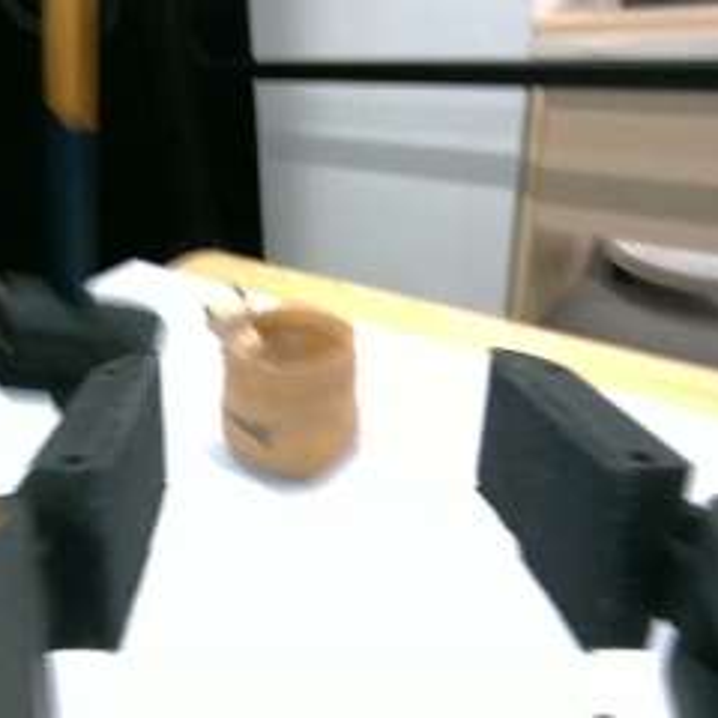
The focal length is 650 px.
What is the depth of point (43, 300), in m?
0.171
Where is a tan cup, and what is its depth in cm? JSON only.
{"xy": [288, 411], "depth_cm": 33.9}
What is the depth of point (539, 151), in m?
1.368
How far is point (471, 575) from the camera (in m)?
0.300
